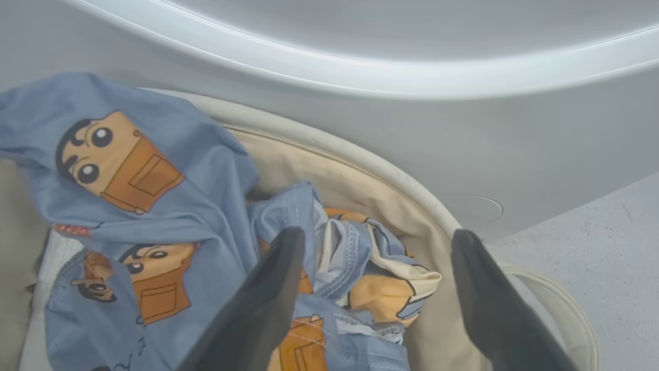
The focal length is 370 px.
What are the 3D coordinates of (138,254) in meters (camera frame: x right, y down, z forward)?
(-0.093, 0.034, 0.197)

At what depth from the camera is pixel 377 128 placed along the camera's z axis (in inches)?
9.67

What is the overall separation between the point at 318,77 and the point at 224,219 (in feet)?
0.307

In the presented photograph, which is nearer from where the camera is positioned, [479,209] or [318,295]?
[318,295]

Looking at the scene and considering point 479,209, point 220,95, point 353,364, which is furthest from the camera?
point 479,209

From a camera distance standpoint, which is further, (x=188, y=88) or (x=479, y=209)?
(x=479, y=209)

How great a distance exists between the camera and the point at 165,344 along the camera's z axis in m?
0.180

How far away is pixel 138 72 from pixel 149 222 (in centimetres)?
8.6

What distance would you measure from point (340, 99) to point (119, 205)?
0.125m

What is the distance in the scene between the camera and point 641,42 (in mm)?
165

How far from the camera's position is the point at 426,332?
0.238 metres

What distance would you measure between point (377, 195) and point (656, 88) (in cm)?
16.9

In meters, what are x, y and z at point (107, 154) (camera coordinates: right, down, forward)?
(-0.097, -0.013, 0.179)

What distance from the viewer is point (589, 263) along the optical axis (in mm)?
490

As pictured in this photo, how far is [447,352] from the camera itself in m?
0.221

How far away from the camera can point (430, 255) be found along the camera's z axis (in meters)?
0.237

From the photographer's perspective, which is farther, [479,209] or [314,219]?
[479,209]

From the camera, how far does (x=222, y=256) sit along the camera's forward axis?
188 millimetres

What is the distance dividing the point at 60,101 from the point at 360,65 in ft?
0.465

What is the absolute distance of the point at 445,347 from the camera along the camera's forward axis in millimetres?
224

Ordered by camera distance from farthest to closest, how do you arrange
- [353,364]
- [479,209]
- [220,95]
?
[479,209] > [220,95] > [353,364]

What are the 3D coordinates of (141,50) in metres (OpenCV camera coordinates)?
(-0.095, -0.069, 0.206)

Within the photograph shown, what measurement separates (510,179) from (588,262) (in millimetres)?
325
